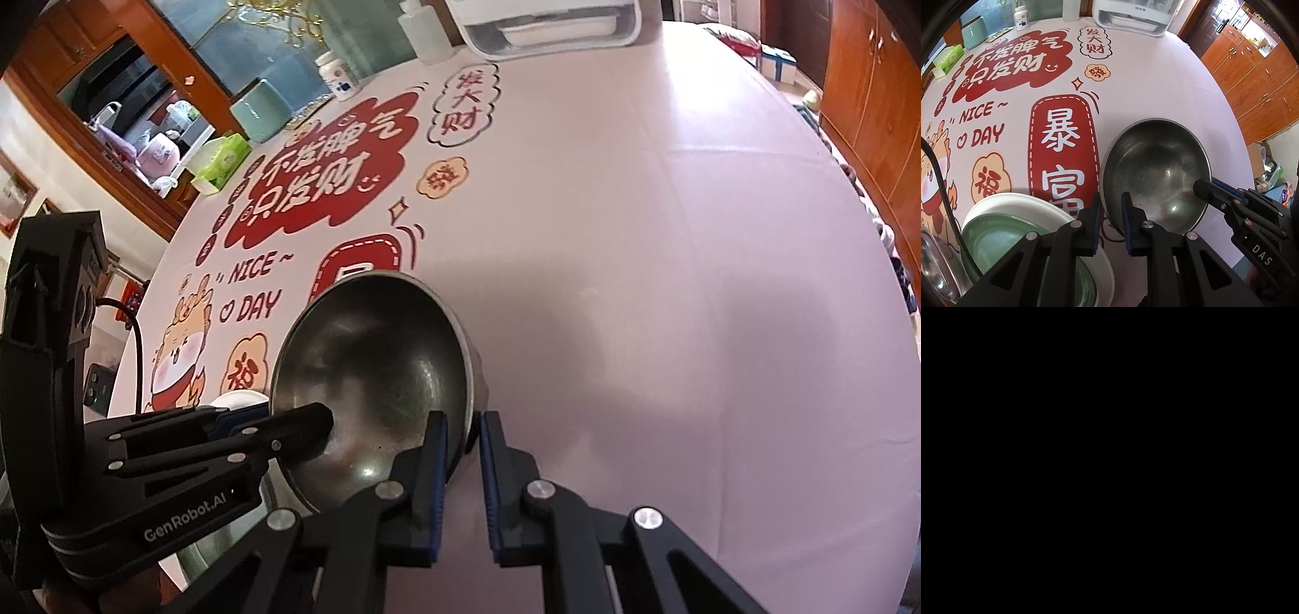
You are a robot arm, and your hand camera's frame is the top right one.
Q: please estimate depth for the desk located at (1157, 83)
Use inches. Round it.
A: Somewhere near 10 inches.
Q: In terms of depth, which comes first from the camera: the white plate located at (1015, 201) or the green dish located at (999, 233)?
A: It's the green dish.
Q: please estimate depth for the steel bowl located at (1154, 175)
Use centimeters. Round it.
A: Roughly 14 centimeters from the viewpoint.
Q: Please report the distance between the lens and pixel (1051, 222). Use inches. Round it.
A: Estimated at 6 inches.
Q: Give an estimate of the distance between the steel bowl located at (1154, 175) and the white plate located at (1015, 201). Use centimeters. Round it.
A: My estimate is 16 centimeters.
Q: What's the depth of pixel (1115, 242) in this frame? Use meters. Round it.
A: Somewhere near 0.16 meters.
